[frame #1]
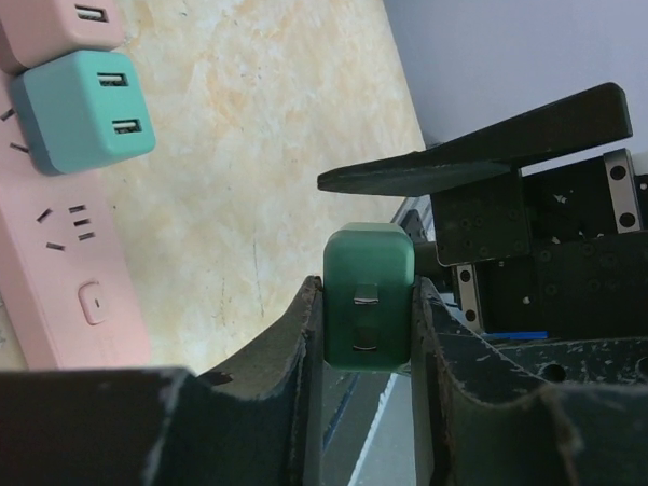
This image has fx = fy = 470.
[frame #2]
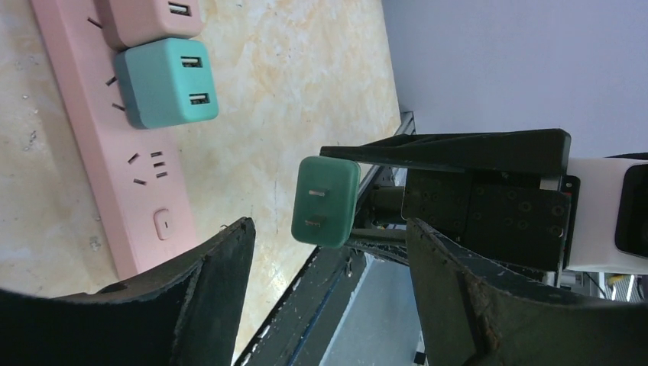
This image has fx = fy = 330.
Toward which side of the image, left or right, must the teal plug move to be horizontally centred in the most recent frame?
right
